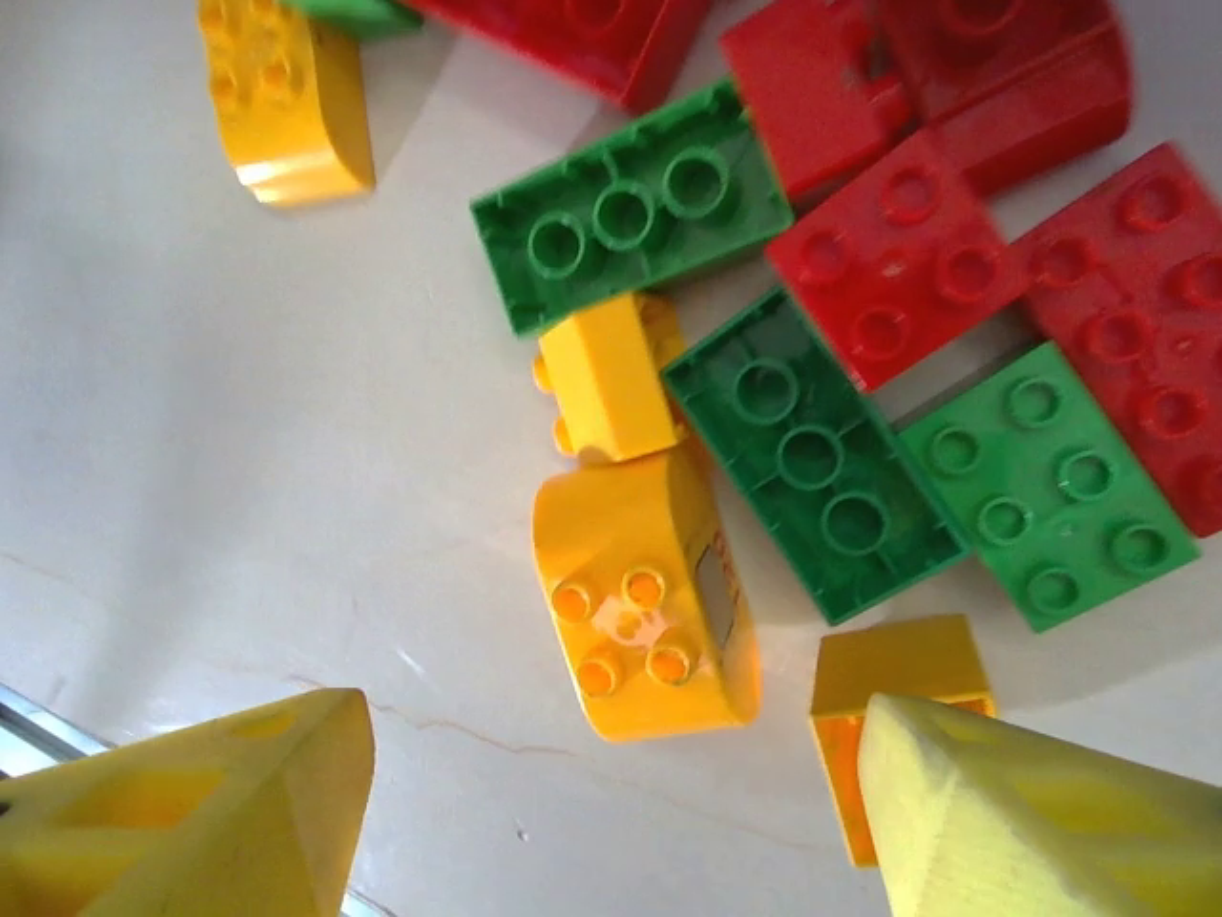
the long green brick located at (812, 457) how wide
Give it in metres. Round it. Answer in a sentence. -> The estimated width of the long green brick located at (812, 457) is 0.03 m.
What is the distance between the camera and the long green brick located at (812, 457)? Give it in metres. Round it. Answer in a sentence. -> Along the camera's viewing axis, the long green brick located at (812, 457) is 0.15 m out.
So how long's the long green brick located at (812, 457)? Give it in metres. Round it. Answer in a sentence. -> Tip to tip, the long green brick located at (812, 457) measures about 0.06 m.
